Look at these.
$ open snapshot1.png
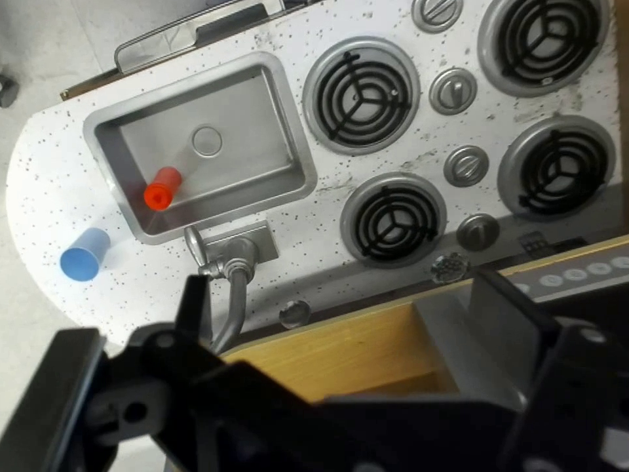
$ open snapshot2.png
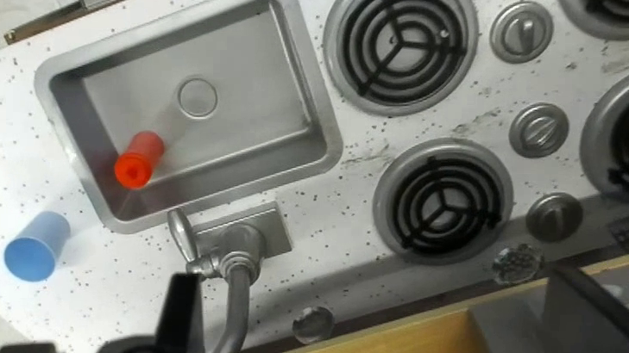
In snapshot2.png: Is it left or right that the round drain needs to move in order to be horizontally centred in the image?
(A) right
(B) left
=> A
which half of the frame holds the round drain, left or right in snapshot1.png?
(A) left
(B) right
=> A
